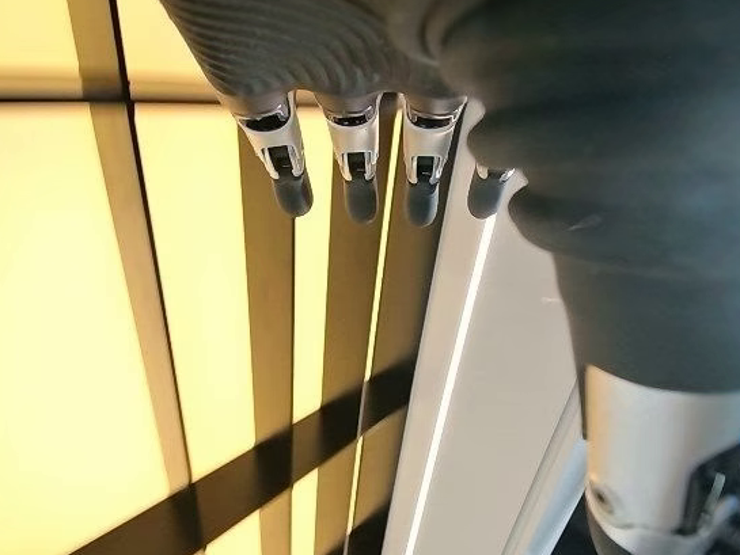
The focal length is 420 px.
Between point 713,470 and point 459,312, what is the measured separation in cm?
84.8

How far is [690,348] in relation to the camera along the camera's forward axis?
6.5 cm

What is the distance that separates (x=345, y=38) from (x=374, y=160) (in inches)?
3.32

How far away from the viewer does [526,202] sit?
72 millimetres

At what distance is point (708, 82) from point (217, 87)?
0.096 m

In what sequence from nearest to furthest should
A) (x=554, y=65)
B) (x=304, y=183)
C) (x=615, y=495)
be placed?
(x=554, y=65), (x=615, y=495), (x=304, y=183)

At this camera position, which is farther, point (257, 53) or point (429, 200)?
point (429, 200)

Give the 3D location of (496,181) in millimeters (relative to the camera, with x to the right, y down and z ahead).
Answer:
(48, -37, 163)

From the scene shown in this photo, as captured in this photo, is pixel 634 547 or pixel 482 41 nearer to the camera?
pixel 482 41

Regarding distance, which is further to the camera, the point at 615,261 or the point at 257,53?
the point at 257,53

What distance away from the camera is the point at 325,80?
0.322 feet

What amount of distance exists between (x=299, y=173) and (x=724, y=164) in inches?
4.99

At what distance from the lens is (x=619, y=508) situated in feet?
0.277

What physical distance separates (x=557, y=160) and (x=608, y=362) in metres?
0.036

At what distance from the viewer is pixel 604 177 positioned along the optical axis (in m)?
0.061

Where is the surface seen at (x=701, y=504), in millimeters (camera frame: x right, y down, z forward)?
(62, 43, 76)

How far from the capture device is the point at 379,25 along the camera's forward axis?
0.079m

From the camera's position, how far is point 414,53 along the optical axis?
0.251 feet

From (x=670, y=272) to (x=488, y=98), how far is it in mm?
38

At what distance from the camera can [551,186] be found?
0.067 meters

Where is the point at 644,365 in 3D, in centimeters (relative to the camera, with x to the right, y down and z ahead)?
(4.6, 1.5, 7.0)

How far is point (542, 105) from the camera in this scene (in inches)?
2.41

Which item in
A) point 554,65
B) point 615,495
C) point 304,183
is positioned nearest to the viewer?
point 554,65
